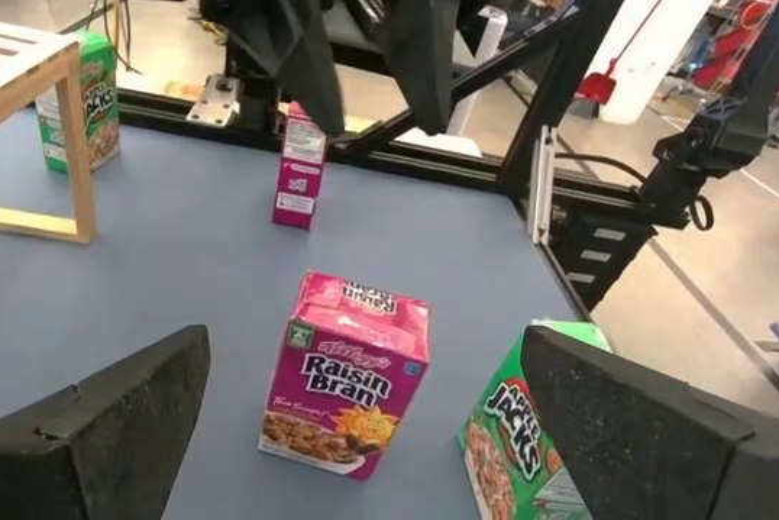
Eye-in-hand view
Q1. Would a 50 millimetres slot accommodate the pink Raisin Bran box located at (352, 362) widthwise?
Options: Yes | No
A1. No

